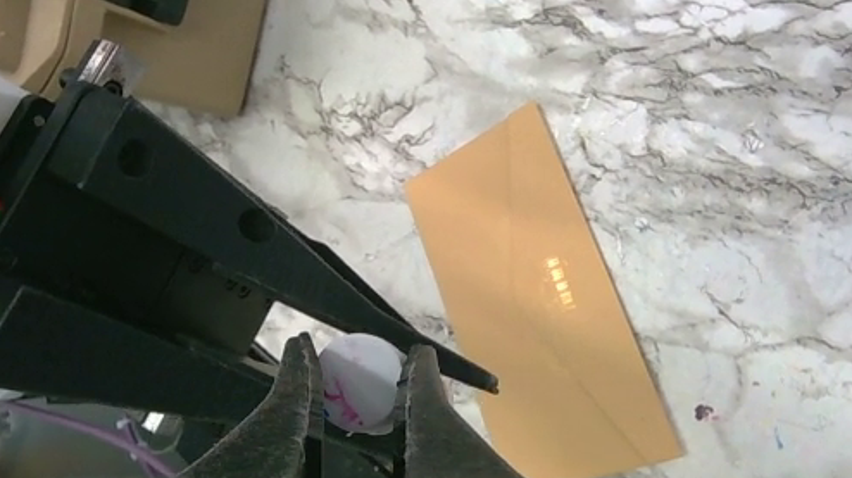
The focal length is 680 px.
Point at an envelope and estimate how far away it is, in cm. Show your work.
Location: (576, 413)
Edges: (462, 148), (600, 475)
Size in the image = sqrt((600 - 462)^2 + (475 - 148)^2) = 355 px
Real size ≈ 21.8 cm
Depth = focal length * real size / size in the image = 680 * 21.8 / 355 = 41.8 cm
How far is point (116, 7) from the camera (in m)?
0.436
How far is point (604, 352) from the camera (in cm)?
38.0
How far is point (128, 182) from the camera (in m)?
0.139
